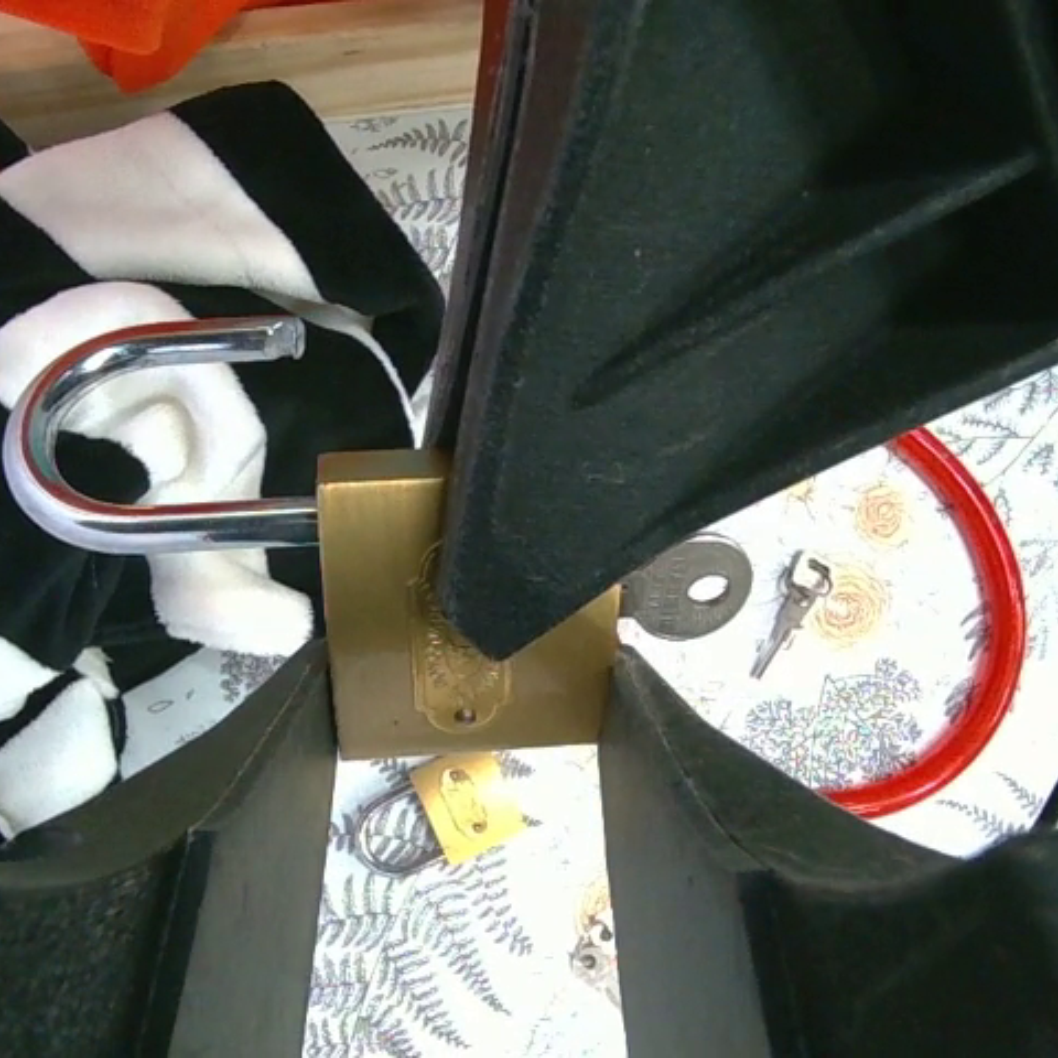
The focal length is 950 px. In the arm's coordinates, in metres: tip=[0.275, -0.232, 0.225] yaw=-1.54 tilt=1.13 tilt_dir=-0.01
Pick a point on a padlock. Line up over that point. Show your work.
Padlock: at (426, 699)
Going straight down, the gripper lands at: (473, 658)
Error right in the image: about -0.008 m
Error up in the image: about -0.008 m
Image right, in the arm's axes = (cos(yaw), sin(yaw)) = (cos(-1.54), sin(-1.54)) = (0.031, -1.000)
Image up, in the arm's axes = (-sin(yaw), cos(yaw)) = (1.000, 0.031)
Move = error right * image right + error up * image up = -0.008 * (0.031, -1.000) + (-0.008) * (1.000, 0.031) = (-0.008, 0.008) m
Goal = tip + move = (0.275, -0.232) + (-0.008, 0.008) = (0.267, -0.224) m
Length of the move = sqrt((-0.008)^2 + 0.008^2) = 0.011 m
Lined up already (within 0.02 m)? 0.011 < 0.02, so yes
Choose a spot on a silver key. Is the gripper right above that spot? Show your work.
Silver key: at (810, 578)
Going straight down, the gripper lands at: (473, 658)
Error right in the image: about 0.149 m
Error up in the image: about 0.062 m
Image right, in the arm's axes = (cos(yaw), sin(yaw)) = (cos(-1.54), sin(-1.54)) = (0.031, -1.000)
Image up, in the arm's axes = (-sin(yaw), cos(yaw)) = (1.000, 0.031)
Move = error right * image right + error up * image up = 0.149 * (0.031, -1.000) + 0.062 * (1.000, 0.031) = (0.067, -0.147) m
Goal = tip + move = (0.275, -0.232) + (0.067, -0.147) = (0.342, -0.379) m
Length of the move = sqrt(0.067^2 + (-0.147)^2) = 0.162 m
Lined up (within 0.02 m)? 0.162 >= 0.02, so no
